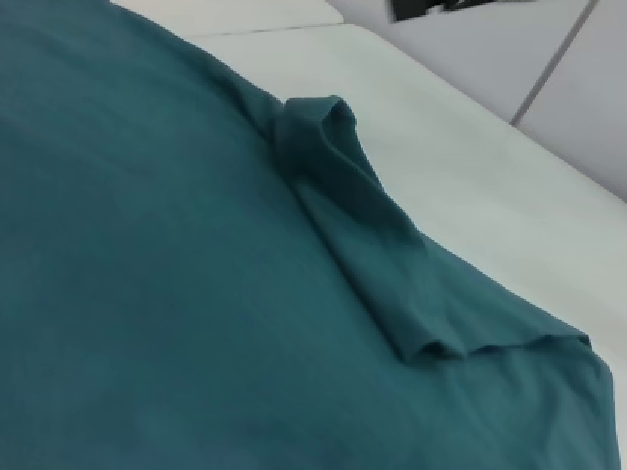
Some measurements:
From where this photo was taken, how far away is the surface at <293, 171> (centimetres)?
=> About 53.2 cm
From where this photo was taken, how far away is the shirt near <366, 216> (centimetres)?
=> About 52.2 cm
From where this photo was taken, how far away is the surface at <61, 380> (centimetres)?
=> About 31.7 cm
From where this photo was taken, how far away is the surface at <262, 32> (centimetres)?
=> About 71.1 cm
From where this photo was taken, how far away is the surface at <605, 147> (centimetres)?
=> About 78.3 cm
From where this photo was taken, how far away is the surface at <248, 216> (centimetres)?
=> About 46.9 cm
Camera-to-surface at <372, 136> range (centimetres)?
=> About 64.0 cm
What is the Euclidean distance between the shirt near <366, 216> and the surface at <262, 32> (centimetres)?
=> About 24.8 cm
